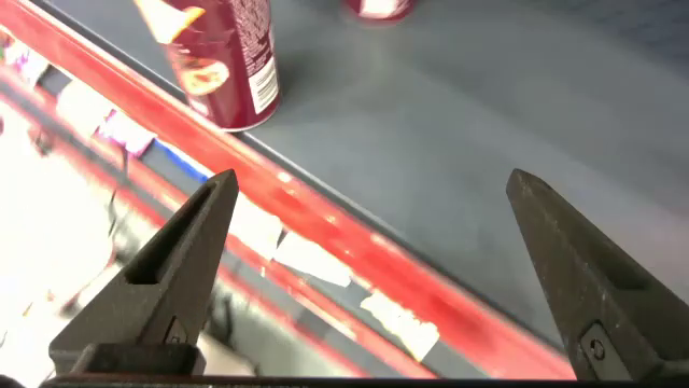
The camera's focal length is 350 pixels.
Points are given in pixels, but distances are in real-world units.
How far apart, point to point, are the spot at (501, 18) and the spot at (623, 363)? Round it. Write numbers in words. twelve inches
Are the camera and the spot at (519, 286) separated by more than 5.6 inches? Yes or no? yes
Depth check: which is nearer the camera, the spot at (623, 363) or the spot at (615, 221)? the spot at (623, 363)
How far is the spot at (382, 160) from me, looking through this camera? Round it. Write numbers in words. nine inches
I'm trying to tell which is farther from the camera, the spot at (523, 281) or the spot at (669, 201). the spot at (669, 201)
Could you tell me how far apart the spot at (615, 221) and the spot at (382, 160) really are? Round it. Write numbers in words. six inches
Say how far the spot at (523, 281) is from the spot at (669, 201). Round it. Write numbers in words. five inches
